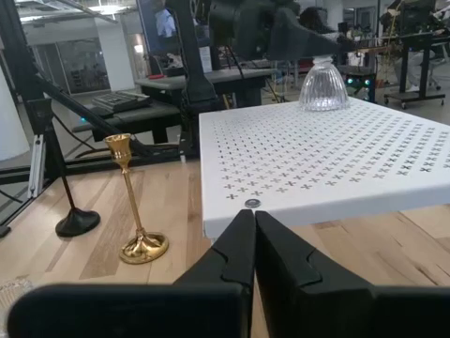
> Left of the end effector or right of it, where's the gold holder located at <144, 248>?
left
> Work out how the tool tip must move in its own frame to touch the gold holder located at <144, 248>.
4.8 inches left, 7.3 inches down and 10.0 inches forward
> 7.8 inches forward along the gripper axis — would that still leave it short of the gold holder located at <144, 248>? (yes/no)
yes
